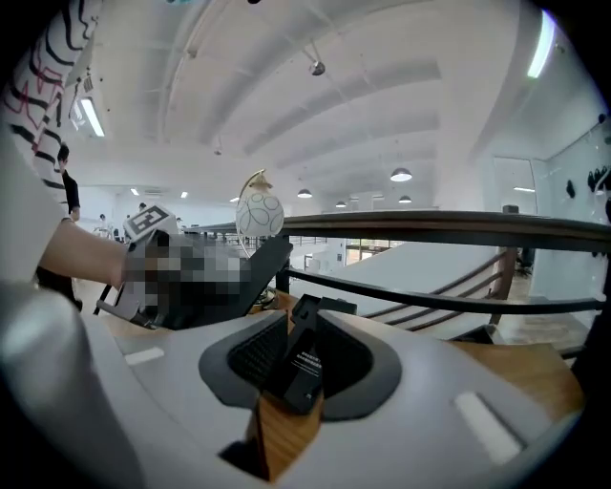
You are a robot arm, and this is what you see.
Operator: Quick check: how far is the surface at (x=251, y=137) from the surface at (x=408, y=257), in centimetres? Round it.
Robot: 518 cm
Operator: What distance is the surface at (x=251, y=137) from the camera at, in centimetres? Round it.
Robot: 390 cm
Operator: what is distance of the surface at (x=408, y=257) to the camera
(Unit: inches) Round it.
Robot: 62 in
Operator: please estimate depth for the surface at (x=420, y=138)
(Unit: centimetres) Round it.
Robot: 312 cm
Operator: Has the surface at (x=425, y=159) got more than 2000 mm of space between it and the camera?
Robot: Yes
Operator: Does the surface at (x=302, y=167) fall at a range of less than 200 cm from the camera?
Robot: No
